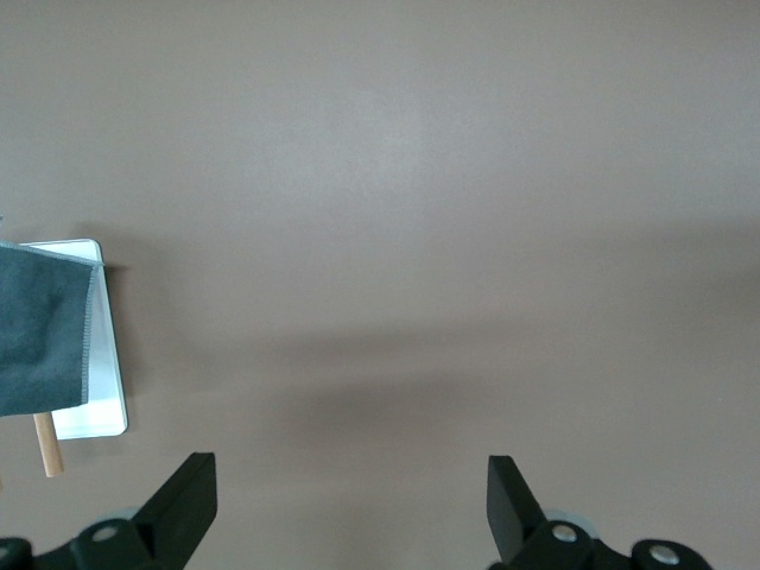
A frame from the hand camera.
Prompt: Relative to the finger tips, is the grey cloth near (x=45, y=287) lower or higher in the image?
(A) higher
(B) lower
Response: (A)

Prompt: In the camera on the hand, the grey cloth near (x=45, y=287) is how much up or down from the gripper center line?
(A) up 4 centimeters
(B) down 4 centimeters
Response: (A)

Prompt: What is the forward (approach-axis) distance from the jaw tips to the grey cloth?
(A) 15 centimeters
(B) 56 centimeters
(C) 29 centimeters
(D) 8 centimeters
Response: (C)

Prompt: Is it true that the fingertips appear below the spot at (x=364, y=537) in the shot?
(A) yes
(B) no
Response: (B)

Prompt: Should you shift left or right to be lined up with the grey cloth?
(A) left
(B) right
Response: (A)

